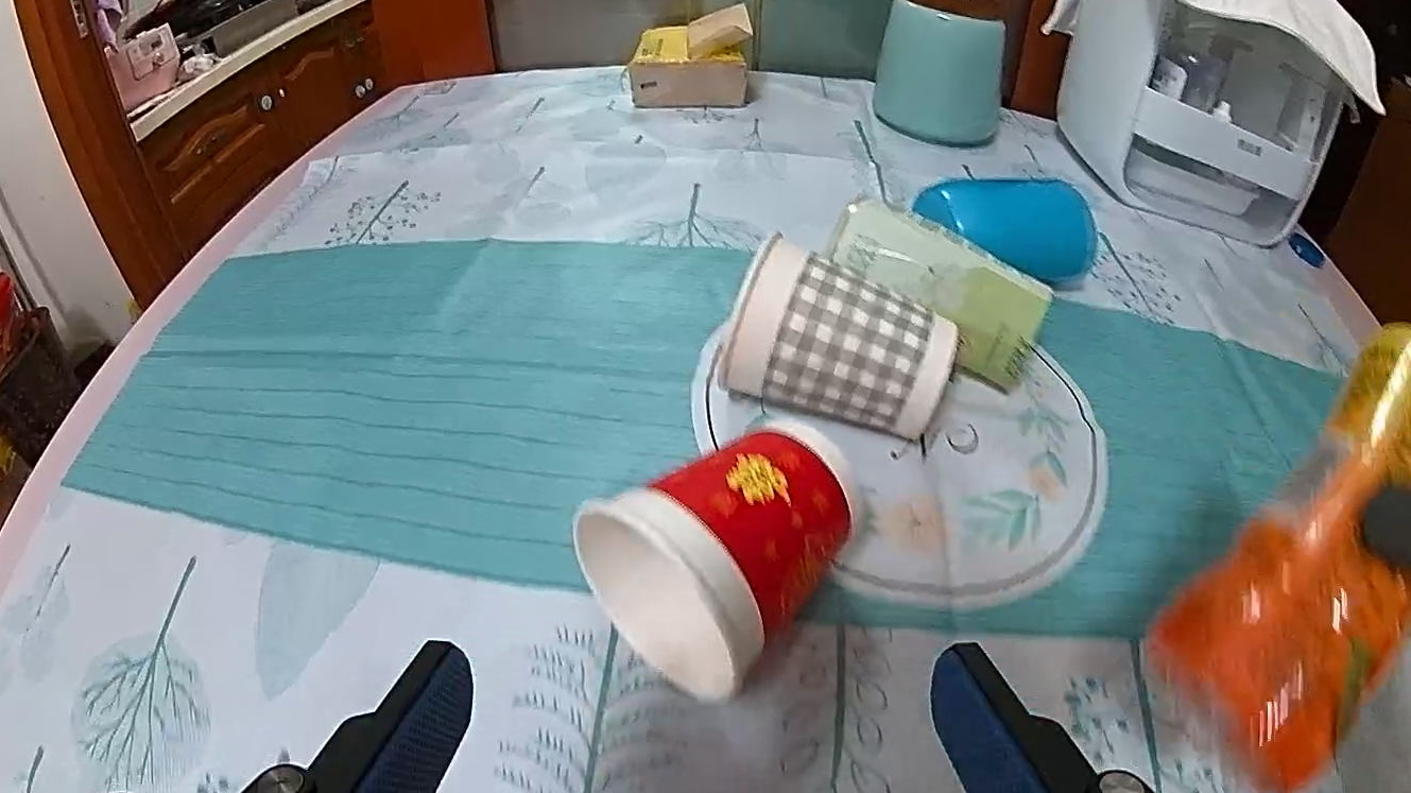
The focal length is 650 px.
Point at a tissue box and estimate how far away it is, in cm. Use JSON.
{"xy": [995, 305], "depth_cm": 26.4}
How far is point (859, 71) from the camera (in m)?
0.617
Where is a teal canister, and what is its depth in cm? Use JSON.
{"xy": [942, 51], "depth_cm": 42.2}
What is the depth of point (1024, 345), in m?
0.263
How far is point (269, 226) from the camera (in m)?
0.429
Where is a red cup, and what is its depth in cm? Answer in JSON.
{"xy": [706, 559], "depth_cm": 17.2}
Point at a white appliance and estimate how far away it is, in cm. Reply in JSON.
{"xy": [1196, 147], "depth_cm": 36.6}
